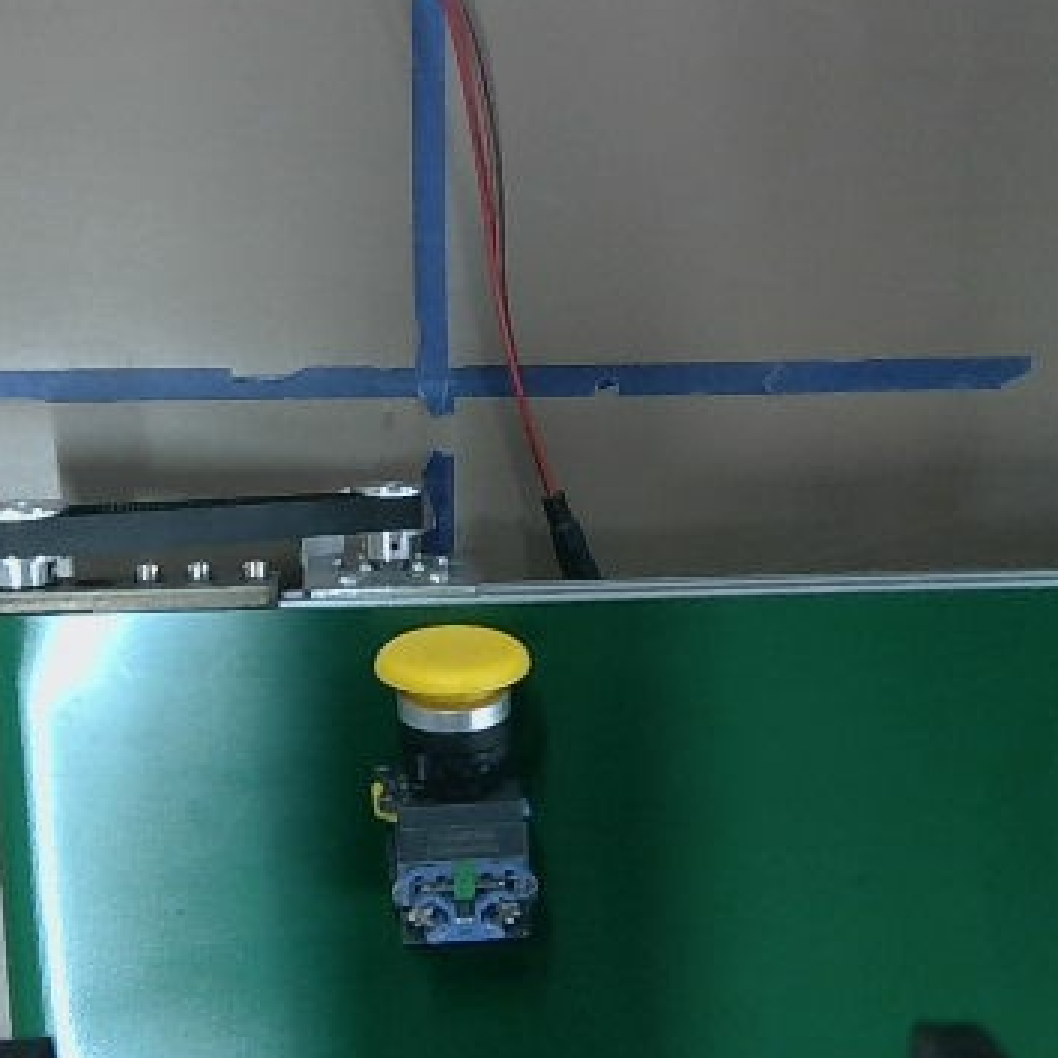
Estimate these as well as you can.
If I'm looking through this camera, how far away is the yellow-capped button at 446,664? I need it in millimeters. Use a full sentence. The estimated depth of the yellow-capped button at 446,664 from the camera is 354 mm.
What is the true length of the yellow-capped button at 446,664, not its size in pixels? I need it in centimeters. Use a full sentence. From one end to the other, the yellow-capped button at 446,664 is roughly 4.0 cm.
